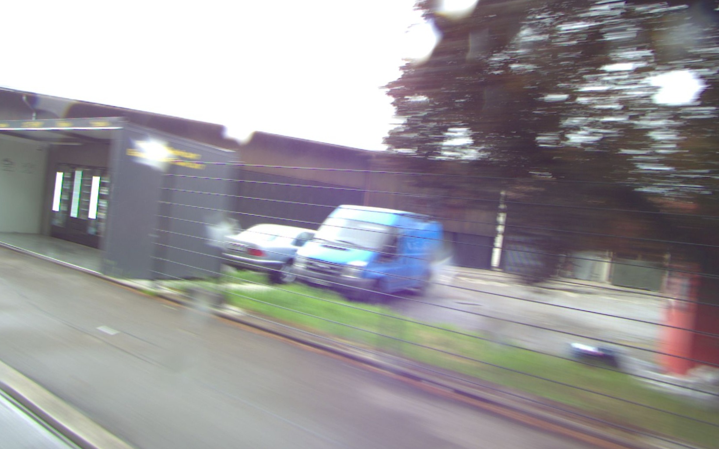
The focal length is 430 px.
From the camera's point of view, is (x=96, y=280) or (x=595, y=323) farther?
(x=595, y=323)

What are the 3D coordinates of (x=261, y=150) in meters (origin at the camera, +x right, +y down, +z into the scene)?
(-5.62, -4.07, 24.70)

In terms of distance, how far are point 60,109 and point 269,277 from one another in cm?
1812

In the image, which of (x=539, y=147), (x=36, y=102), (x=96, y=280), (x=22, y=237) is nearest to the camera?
(x=539, y=147)

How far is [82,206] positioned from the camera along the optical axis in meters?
12.3

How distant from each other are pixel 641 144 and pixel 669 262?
5.05 ft

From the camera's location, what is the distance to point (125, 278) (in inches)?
287

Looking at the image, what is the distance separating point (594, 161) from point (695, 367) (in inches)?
159

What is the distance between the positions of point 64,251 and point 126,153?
3.38 metres

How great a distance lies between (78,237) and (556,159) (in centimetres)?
1059

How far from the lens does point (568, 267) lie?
4.18 metres

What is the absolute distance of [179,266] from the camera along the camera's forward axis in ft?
26.8

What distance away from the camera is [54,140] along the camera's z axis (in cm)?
1089

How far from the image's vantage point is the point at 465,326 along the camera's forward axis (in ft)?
30.2

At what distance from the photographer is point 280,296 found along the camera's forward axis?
7.54 m

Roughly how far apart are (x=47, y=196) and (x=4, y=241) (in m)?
1.43

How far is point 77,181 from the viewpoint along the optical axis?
10.6 meters

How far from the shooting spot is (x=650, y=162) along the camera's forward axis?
201 inches

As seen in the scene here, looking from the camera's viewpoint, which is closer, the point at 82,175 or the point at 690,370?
the point at 690,370

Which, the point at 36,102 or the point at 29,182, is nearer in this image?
the point at 29,182

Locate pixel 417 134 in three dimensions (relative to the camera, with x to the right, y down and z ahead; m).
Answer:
(0.75, -1.11, 5.56)

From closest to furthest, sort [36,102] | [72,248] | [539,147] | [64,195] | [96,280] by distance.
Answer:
[539,147], [96,280], [72,248], [64,195], [36,102]

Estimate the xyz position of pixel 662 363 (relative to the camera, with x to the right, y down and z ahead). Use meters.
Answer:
(5.77, 2.55, 8.21)
